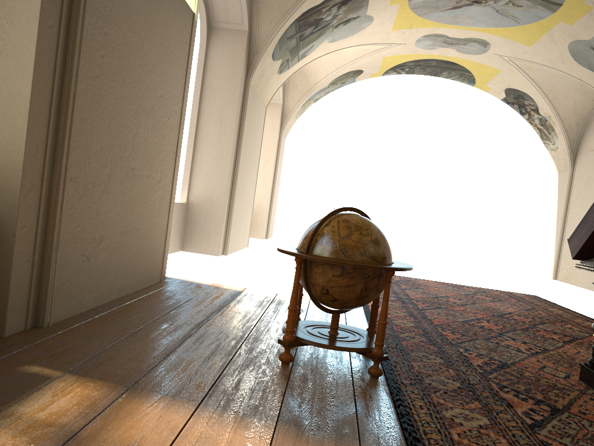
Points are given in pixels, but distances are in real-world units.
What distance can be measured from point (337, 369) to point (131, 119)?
361 centimetres

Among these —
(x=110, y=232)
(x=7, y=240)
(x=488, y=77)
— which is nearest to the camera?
(x=7, y=240)

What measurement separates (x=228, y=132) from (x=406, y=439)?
9.66 m

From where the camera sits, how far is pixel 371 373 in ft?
14.5

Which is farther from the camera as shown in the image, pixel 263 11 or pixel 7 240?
pixel 263 11

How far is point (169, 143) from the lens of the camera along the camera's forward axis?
23.8ft

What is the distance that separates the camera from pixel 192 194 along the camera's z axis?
12.0 metres

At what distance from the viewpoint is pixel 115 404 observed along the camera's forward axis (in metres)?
3.20

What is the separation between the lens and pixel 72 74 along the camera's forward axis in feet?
14.8

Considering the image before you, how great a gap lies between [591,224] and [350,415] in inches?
125

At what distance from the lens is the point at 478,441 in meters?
3.33

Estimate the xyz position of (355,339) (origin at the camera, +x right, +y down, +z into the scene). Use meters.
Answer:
(0.54, 0.98, 4.74)

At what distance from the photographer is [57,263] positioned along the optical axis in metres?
4.65

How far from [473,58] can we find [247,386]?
57.0 ft

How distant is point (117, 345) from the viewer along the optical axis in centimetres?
437

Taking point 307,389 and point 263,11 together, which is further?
point 263,11

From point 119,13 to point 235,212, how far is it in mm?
7796

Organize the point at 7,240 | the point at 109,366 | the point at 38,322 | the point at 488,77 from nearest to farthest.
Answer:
the point at 109,366, the point at 7,240, the point at 38,322, the point at 488,77

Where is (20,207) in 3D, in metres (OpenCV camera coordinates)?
(-2.24, -0.21, 4.16)

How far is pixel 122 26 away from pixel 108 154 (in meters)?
1.32

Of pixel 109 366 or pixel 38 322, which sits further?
pixel 38 322

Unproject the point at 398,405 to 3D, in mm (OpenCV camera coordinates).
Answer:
(751, 1266, 3795)

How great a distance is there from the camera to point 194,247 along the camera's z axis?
12.1 meters
